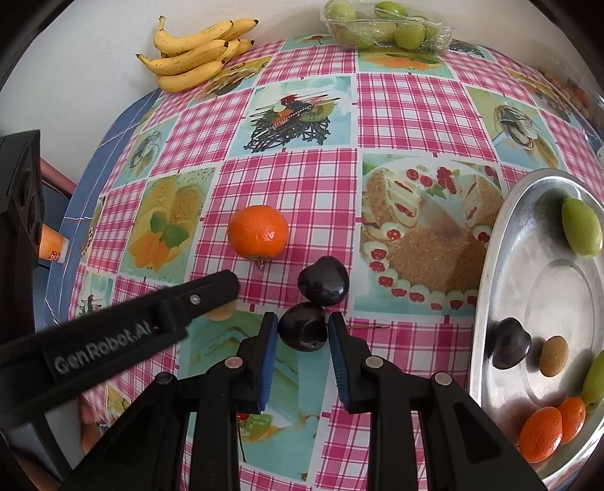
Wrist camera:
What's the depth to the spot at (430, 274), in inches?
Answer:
4.8 inches from the camera.
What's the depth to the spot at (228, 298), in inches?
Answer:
4.9 inches from the camera.
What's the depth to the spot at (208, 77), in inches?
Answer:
10.9 inches from the camera.
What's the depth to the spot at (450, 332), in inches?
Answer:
4.3 inches from the camera.
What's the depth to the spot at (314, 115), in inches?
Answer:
7.2 inches from the camera.
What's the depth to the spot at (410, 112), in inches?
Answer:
6.2 inches from the camera.
